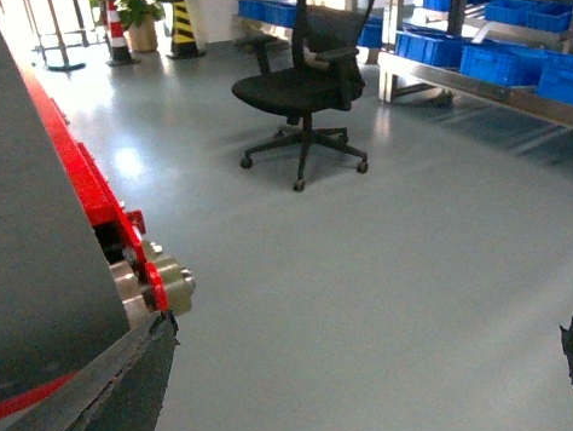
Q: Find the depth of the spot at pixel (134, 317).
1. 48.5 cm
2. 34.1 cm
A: 1
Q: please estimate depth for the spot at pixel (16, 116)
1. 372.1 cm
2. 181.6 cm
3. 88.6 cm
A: 3
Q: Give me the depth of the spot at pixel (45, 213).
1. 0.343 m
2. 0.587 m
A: 2
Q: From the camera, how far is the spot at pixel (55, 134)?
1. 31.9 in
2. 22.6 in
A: 1
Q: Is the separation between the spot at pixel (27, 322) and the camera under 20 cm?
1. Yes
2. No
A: 2
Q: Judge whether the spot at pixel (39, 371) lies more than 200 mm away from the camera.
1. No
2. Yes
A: 2
